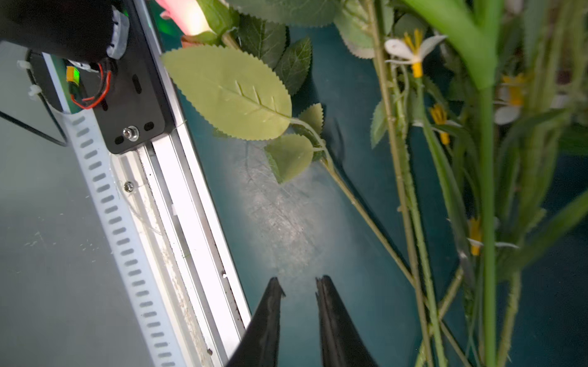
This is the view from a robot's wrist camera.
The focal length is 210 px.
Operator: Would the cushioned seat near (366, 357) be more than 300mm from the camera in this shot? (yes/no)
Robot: not in the image
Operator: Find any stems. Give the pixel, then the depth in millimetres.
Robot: (418, 227), 157mm
